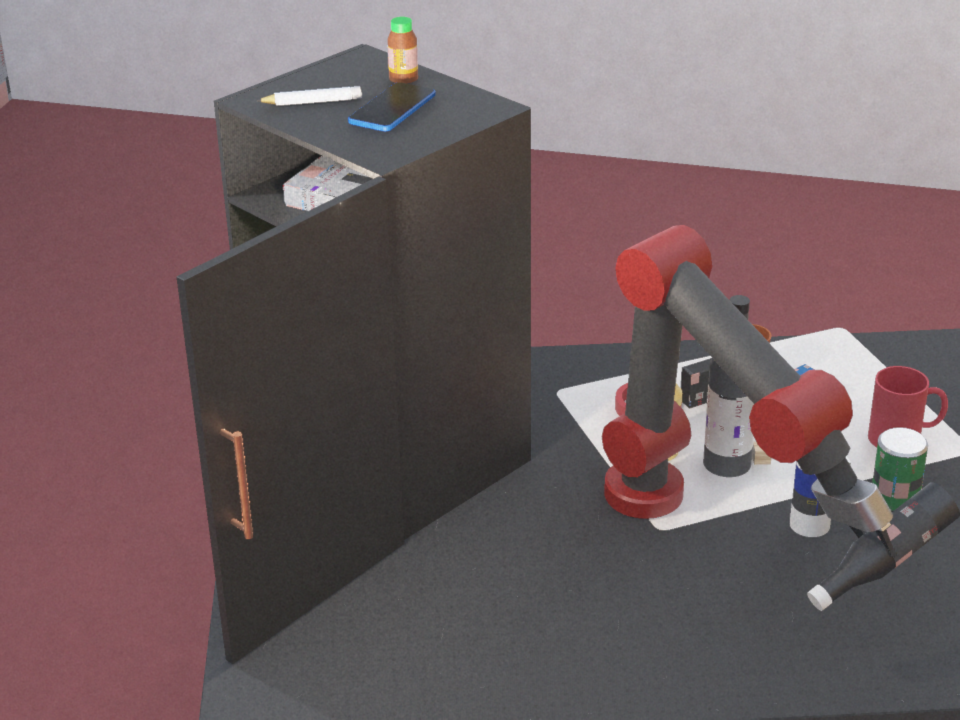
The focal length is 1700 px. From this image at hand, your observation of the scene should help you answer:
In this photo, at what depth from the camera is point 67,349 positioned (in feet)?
14.32

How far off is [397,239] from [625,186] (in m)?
2.87

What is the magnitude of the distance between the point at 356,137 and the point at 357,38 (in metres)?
3.03

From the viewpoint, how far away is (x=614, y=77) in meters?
5.12

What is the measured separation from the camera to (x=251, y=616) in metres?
2.32

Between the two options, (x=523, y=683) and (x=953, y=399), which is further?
(x=953, y=399)

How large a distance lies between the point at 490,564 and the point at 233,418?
0.53 meters

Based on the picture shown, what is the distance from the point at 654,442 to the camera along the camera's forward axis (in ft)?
8.27

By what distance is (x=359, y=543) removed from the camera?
8.053 feet

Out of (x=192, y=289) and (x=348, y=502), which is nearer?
(x=192, y=289)

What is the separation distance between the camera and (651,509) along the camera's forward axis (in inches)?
101.34

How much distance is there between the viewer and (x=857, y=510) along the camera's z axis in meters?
2.21

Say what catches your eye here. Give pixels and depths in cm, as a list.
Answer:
- phone (391, 106): 238.5 cm
- marker (313, 96): 241.0 cm

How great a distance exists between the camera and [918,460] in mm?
2540

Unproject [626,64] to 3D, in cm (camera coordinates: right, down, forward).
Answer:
(43.7, -88.2, 508.4)

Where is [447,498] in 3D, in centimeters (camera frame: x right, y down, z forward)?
(-5.0, 21.1, 259.5)

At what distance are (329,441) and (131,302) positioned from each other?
7.784 feet

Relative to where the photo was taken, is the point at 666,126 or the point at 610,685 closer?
the point at 610,685
